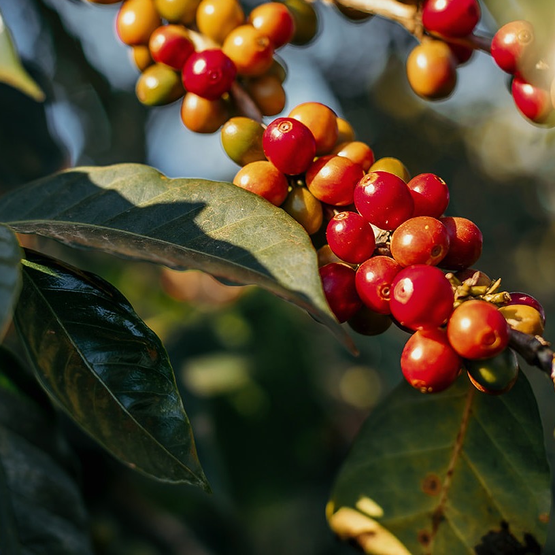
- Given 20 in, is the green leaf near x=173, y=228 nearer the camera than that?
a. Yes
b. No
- a
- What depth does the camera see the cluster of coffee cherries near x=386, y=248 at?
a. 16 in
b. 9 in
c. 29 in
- b
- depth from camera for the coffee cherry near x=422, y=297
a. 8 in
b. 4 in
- a
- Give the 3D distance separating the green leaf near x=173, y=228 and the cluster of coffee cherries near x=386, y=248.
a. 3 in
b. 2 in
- b
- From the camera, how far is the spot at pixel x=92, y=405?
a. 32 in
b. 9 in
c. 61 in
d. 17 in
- b
